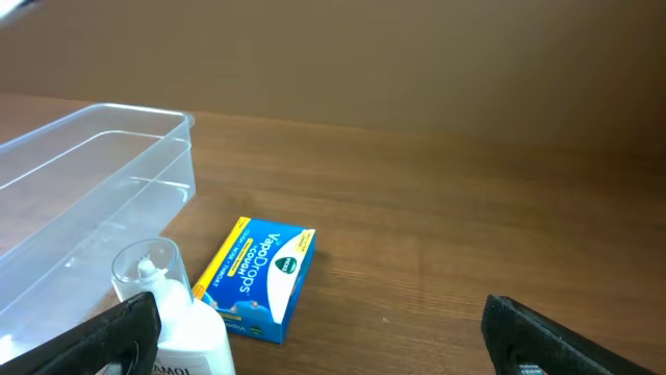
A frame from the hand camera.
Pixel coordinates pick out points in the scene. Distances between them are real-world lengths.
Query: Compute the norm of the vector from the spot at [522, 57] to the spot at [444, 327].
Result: 454 millimetres.
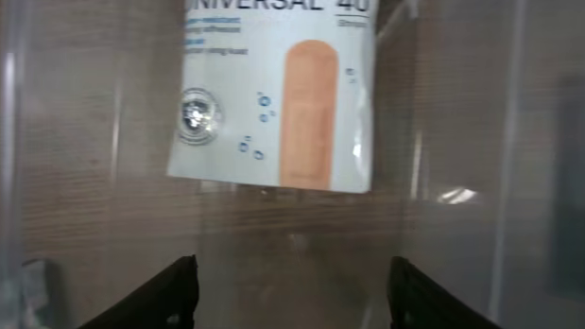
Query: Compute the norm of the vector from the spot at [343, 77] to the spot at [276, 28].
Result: 30 millimetres.
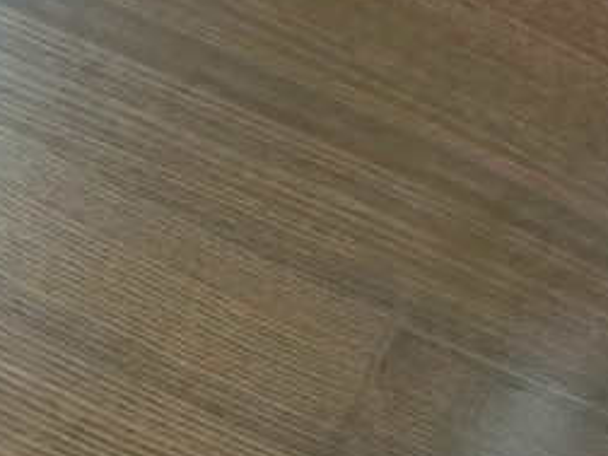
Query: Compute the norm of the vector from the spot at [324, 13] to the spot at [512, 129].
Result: 74 millimetres.
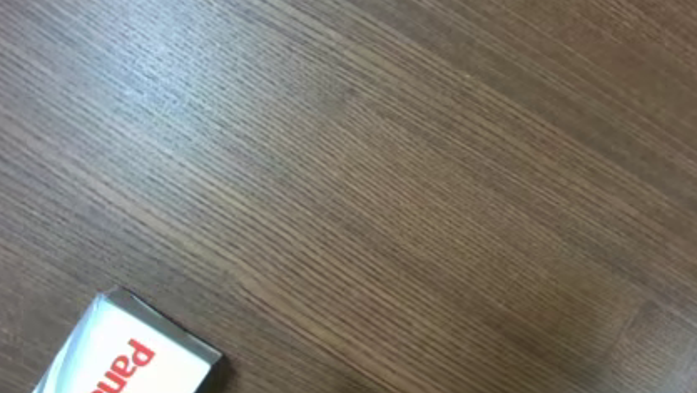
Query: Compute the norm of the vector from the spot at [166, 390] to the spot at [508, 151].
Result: 170 millimetres.
